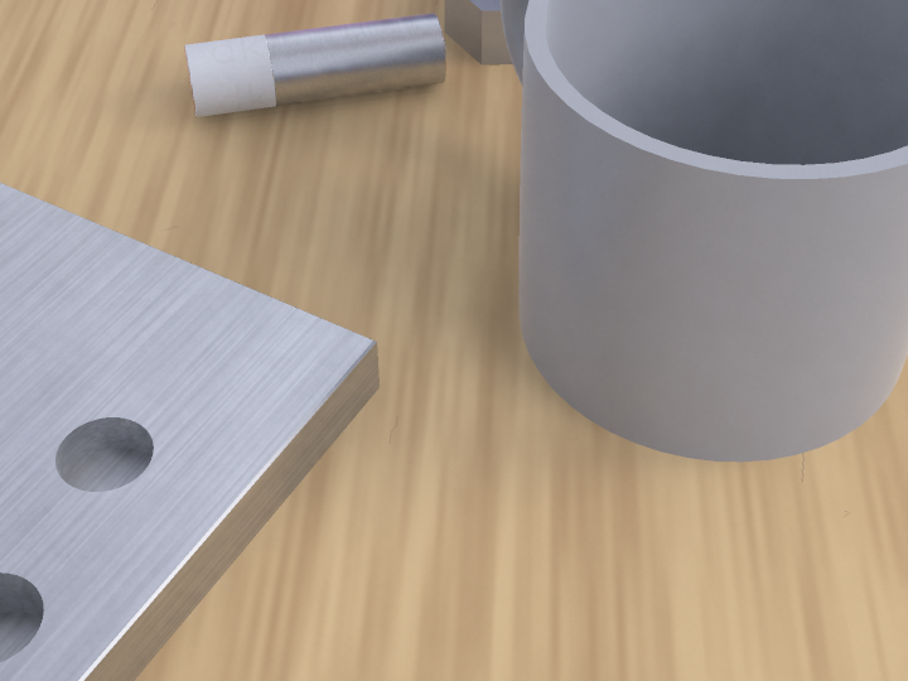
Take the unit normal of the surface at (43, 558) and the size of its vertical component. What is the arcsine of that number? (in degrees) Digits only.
90

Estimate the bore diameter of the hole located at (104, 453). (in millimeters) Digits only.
18

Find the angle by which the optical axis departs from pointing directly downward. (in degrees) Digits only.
44

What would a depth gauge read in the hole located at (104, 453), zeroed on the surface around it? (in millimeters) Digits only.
9

